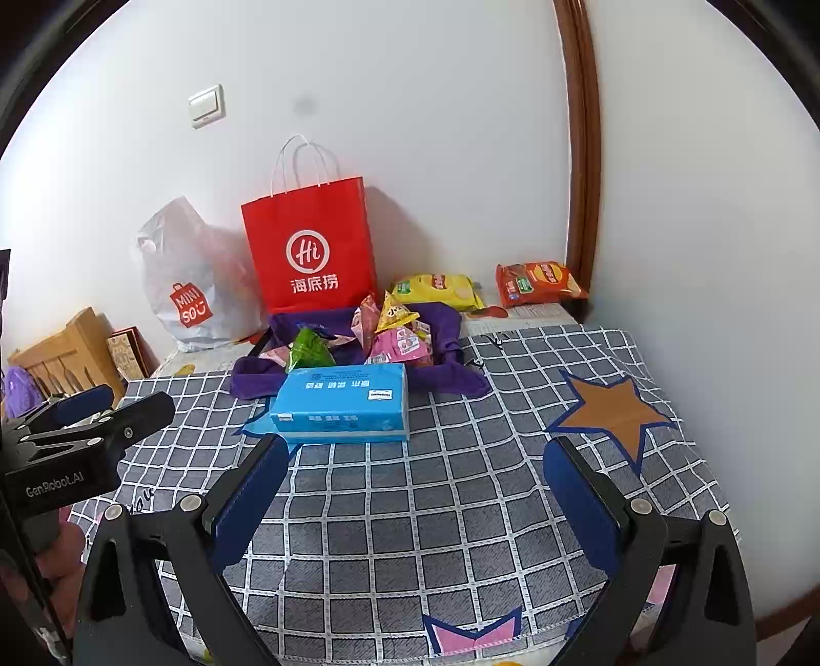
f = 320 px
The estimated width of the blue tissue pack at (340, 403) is 9 cm.
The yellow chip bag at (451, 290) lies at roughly 62 cm from the camera.
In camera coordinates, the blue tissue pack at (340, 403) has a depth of 33 cm.
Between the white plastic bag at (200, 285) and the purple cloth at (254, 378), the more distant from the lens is the white plastic bag.
